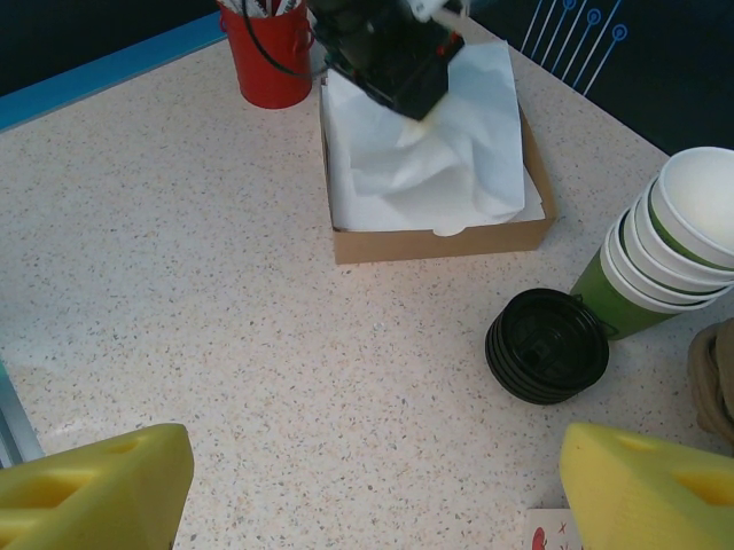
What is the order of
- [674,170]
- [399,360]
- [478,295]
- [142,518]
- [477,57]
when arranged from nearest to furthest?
[142,518] → [674,170] → [399,360] → [478,295] → [477,57]

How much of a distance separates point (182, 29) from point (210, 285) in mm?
432

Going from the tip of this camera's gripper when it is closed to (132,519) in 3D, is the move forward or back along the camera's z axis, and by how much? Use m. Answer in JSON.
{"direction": "back", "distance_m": 0.020}

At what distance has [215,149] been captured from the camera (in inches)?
20.32

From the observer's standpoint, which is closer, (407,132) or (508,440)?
(508,440)

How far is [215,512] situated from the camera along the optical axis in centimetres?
34.2

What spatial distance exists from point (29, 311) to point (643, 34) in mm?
695

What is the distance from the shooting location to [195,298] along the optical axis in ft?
1.40

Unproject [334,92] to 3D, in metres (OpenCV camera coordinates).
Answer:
(-0.038, -0.205, 0.490)

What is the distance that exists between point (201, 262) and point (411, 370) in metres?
0.23

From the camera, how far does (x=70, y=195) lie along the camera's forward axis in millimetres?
478

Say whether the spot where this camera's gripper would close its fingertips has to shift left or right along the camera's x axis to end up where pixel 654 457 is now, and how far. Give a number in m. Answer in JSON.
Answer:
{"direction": "right", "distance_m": 0.046}

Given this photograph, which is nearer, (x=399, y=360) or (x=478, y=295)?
(x=399, y=360)

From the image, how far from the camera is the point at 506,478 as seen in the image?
362 millimetres

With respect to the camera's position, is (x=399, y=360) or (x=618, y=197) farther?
(x=618, y=197)

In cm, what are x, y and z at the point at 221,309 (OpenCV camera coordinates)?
(-13.8, 2.9, 42.2)

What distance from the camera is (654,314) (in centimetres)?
34.0

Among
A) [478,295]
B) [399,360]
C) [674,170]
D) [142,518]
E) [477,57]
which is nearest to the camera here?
[142,518]

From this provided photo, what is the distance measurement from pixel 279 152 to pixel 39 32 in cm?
33.5

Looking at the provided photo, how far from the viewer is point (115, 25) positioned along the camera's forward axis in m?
0.58

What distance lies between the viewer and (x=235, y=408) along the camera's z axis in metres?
0.38

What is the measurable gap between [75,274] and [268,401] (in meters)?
0.23

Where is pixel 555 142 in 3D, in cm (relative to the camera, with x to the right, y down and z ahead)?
(22.7, -16.6, 54.1)

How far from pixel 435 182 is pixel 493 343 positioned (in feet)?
0.53

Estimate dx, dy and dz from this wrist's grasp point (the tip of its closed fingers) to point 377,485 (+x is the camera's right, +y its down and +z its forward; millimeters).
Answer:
(6, 129, 263)

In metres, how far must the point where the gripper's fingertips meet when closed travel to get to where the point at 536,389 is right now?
0.29

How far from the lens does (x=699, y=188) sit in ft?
0.95
